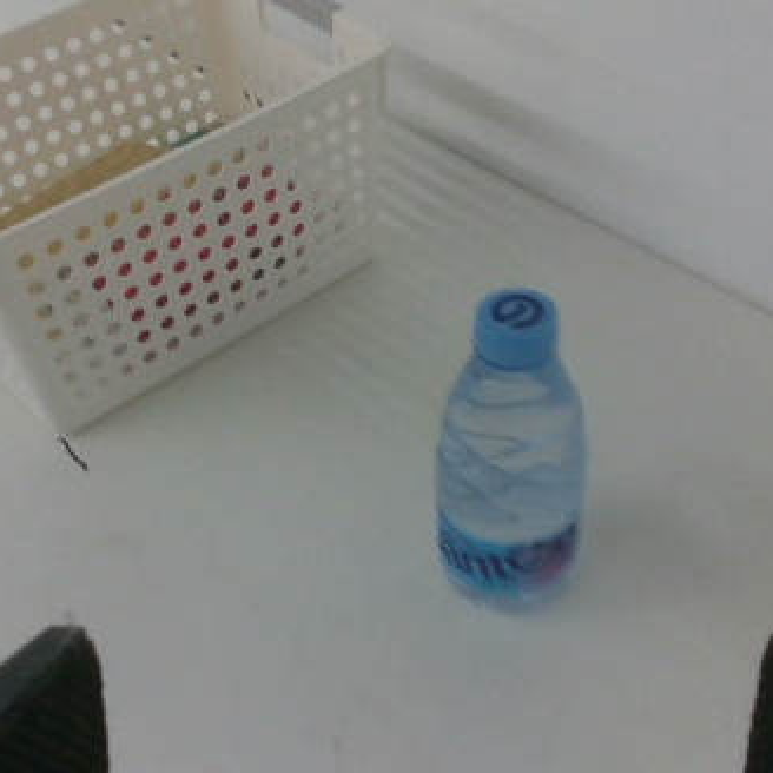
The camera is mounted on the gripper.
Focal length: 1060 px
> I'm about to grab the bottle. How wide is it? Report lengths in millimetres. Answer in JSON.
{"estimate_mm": 60}
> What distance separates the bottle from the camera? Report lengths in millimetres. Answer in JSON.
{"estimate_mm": 424}
